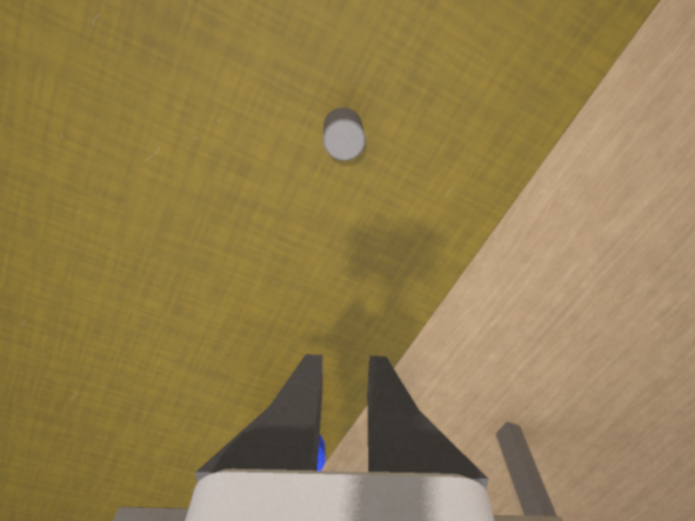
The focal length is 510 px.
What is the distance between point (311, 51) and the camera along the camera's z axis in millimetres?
369

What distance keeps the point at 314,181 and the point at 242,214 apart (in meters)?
0.068

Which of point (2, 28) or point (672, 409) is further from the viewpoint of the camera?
point (672, 409)

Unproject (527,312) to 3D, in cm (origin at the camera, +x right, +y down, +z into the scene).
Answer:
(55.5, 15.9, 157.4)

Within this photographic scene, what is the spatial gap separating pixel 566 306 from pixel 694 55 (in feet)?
2.429

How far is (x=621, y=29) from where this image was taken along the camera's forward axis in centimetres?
36.9

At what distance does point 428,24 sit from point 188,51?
0.171m

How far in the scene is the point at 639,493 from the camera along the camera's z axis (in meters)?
2.089

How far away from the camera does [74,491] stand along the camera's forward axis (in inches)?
24.18

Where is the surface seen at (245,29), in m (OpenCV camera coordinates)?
(-0.072, -0.162, 0.360)

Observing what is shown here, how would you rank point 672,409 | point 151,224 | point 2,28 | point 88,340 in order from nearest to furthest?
1. point 2,28
2. point 151,224
3. point 88,340
4. point 672,409

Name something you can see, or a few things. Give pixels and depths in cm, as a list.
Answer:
- cylinder (343, 134): 36.7 cm

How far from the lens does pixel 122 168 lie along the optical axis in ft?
1.344

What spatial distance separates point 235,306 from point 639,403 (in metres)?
1.812

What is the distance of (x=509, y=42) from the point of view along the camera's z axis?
371mm

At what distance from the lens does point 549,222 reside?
1.414 m

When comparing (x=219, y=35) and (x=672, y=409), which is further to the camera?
(x=672, y=409)

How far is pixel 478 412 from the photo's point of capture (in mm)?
1798
